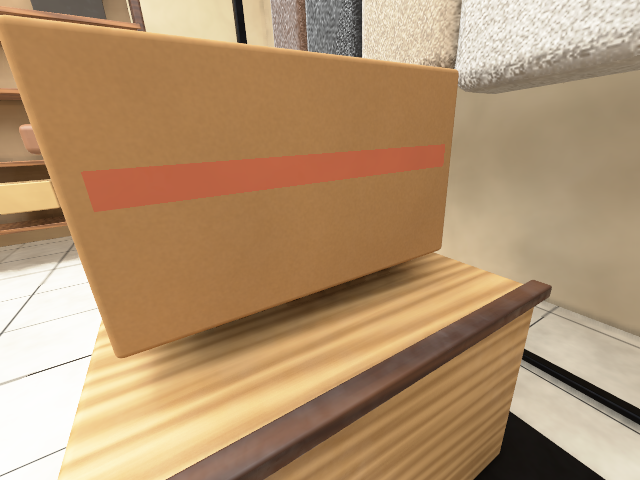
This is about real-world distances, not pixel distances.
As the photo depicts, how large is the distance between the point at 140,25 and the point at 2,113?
4.260ft

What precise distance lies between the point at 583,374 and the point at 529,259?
2.163 feet

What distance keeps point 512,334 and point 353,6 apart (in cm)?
122.9

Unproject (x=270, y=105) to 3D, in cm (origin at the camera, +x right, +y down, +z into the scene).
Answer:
(-6.7, -18.2, 37.6)

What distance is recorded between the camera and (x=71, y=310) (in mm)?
1694

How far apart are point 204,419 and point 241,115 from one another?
0.395 metres

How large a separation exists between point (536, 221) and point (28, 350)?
2.668 meters

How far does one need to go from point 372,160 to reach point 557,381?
3.868 feet

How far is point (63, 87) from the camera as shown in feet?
0.893

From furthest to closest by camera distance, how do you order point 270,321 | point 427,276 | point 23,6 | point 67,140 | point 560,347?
point 23,6
point 560,347
point 427,276
point 270,321
point 67,140

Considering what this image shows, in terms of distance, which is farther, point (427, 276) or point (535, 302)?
point (427, 276)

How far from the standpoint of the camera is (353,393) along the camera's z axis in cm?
36.6

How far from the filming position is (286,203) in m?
0.425

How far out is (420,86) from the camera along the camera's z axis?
49.9 cm

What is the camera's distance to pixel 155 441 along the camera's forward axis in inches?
13.15

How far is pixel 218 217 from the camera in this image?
0.379 m

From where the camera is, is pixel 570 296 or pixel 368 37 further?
pixel 570 296

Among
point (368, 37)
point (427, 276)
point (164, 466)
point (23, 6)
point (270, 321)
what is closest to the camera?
point (164, 466)

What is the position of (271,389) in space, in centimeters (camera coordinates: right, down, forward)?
(-6.9, 21.3, 39.7)

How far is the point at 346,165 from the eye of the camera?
1.518 feet

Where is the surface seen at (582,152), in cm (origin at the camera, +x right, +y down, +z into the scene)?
(120.3, -40.1, 127.5)

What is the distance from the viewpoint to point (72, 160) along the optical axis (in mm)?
289

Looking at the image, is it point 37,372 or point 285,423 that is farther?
point 37,372
